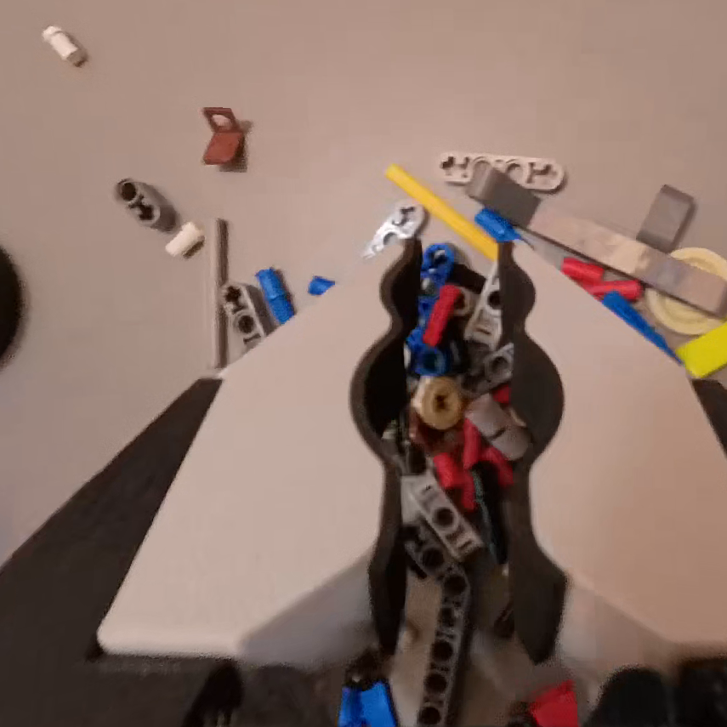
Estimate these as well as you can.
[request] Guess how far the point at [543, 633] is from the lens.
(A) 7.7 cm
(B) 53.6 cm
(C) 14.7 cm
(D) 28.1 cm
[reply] A
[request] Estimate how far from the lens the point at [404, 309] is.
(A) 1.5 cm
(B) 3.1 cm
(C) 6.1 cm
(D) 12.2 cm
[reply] D
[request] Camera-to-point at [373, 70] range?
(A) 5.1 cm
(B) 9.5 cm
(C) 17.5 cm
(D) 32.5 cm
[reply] C
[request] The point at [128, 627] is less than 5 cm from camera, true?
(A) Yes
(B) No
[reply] B
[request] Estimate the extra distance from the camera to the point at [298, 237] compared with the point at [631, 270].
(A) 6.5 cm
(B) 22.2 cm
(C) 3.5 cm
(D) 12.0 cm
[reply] C
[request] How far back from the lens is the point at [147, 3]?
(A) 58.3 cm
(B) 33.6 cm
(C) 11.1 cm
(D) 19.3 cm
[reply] D
